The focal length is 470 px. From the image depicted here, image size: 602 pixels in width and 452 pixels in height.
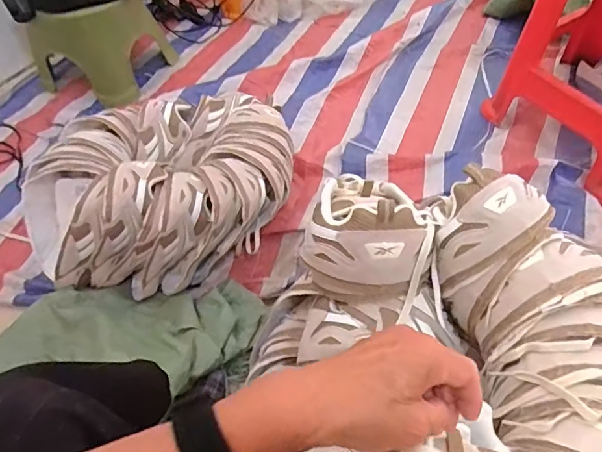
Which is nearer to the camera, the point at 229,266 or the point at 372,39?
the point at 229,266

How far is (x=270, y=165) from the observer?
888 mm

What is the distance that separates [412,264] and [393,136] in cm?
70.0

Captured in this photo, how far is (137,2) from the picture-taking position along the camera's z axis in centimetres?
124.1

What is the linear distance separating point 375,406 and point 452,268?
0.244 meters

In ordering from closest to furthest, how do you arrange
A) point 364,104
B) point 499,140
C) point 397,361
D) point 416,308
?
point 397,361, point 416,308, point 499,140, point 364,104

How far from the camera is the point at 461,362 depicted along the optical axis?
290 millimetres

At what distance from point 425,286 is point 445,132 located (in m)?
0.706

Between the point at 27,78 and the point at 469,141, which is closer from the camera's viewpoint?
the point at 469,141

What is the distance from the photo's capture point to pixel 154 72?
4.527ft

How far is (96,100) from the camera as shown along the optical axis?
4.379ft

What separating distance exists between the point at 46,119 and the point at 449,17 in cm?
120.5

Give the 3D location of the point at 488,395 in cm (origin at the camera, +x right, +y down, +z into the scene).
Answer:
(18.2, 16.4, 44.9)

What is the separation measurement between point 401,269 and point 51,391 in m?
0.307

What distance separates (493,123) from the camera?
1.105 meters

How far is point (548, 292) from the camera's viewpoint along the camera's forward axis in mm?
426

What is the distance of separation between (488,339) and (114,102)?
46.22 inches

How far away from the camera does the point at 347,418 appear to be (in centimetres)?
25.6

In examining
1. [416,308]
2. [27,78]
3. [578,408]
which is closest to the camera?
[578,408]

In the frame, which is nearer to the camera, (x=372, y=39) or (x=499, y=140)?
(x=499, y=140)

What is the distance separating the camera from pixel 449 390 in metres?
0.328

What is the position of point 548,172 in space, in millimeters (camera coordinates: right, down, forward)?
(520, -112, 938)

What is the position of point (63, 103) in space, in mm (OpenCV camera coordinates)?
(-659, -345, 1374)
